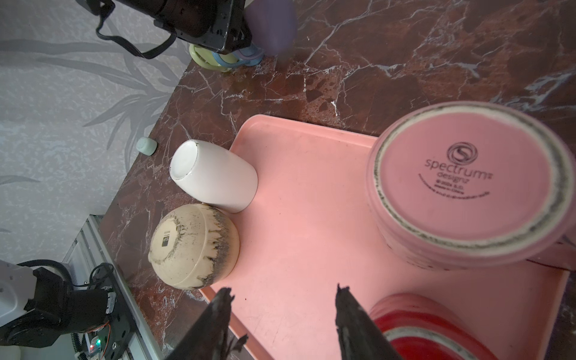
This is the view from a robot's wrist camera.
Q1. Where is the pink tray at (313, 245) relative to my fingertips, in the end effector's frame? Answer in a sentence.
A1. The fingertips will meet the pink tray at (313, 245) after a gripper-frame move of 1.4 inches right, 3.4 inches down and 4.9 inches forward.

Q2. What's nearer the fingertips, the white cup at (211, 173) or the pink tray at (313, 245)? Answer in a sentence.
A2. Of the white cup at (211, 173) and the pink tray at (313, 245), the one the claw is nearest to is the pink tray.

